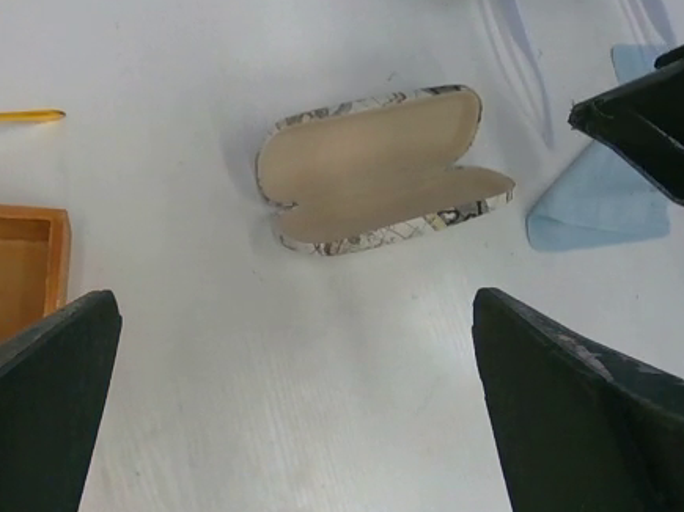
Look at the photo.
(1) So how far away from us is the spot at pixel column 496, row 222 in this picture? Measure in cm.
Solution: 44.0
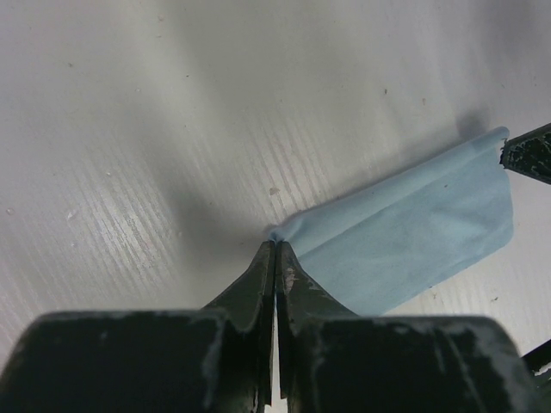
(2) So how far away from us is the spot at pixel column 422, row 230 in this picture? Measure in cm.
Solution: 16.7
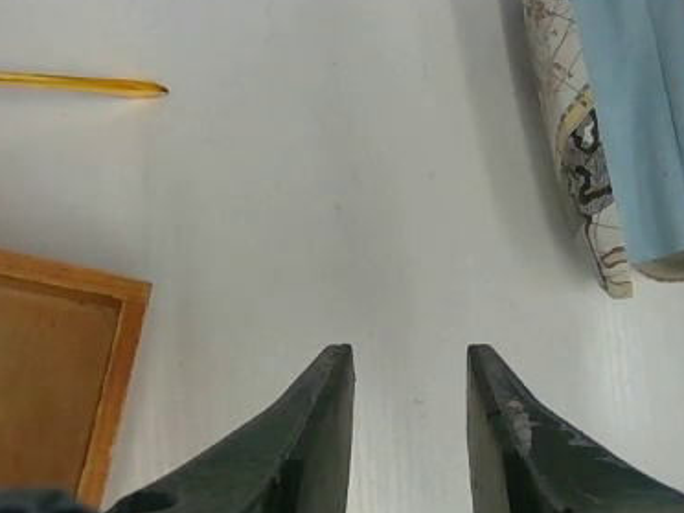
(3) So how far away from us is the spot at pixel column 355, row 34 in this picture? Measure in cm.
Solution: 29.1
